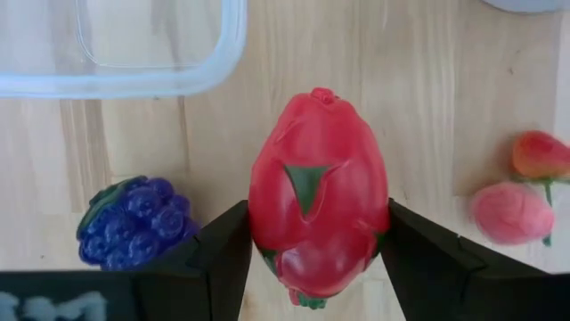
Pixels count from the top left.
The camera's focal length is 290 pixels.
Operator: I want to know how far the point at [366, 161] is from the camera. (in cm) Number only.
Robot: 8.8
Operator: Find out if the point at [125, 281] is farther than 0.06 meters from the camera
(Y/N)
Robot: N
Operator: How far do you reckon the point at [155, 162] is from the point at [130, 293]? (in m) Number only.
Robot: 0.136
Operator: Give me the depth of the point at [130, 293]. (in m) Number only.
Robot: 0.036
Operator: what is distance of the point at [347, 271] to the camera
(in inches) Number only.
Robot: 3.3
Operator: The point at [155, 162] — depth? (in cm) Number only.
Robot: 16.1
